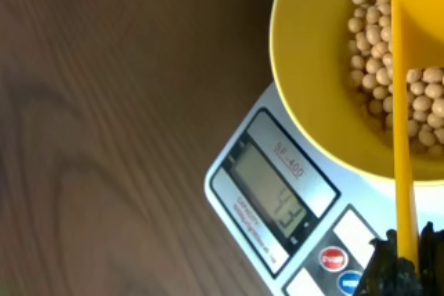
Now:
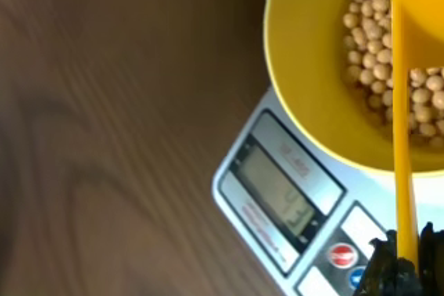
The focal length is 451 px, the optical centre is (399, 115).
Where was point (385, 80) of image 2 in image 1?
[386, 86]
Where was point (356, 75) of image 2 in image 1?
[358, 79]
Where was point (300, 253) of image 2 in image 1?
[290, 254]
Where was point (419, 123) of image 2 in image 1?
[419, 131]
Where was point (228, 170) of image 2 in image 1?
[221, 167]
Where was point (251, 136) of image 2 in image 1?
[246, 134]
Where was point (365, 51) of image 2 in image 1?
[368, 57]
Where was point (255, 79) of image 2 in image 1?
[253, 79]
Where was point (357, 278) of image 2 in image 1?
[347, 281]
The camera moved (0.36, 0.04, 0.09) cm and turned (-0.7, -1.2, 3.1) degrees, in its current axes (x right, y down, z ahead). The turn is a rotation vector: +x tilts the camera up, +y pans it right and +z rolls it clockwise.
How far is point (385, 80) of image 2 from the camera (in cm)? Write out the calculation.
In image 1: (386, 86)
Lens distortion: small
With the camera's turn undone = (386, 86) rotated by (0.7, 1.2, -3.1) degrees = (394, 81)
Disparity in x = 394 - 385 = 9 px, too small to triangulate
Depth by eye ≈ 17.2 cm
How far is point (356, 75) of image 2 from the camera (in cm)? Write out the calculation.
In image 1: (358, 79)
Lens distortion: small
With the camera's turn undone = (358, 79) rotated by (0.7, 1.2, -3.1) degrees = (365, 76)
Disparity in x = 365 - 356 = 9 px, too small to triangulate
Depth by eye ≈ 17.6 cm
